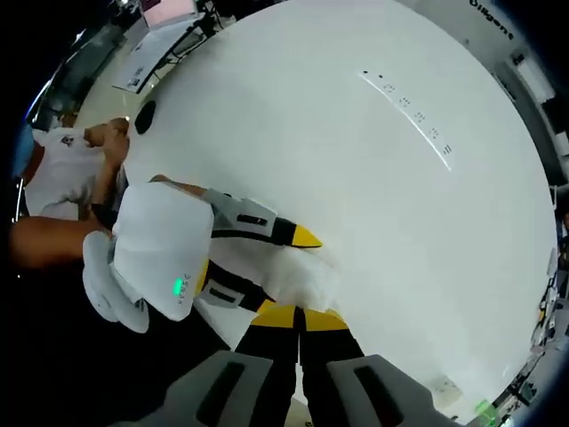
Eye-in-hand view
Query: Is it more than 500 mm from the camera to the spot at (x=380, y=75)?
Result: No.
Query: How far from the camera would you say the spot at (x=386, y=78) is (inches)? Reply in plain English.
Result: Seen from the camera, the spot at (x=386, y=78) lies at a depth of 11.4 in.
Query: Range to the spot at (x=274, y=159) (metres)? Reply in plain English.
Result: The spot at (x=274, y=159) is at a depth of 0.317 m.
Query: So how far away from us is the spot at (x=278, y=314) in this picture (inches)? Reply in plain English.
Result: From the lens, the spot at (x=278, y=314) is about 3.8 in away.
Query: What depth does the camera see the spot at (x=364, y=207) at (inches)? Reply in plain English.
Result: The spot at (x=364, y=207) is at a depth of 11.8 in.
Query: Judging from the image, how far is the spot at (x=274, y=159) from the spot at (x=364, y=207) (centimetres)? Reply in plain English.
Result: A string stretched from the spot at (x=274, y=159) to the spot at (x=364, y=207) would measure 17.5 cm.
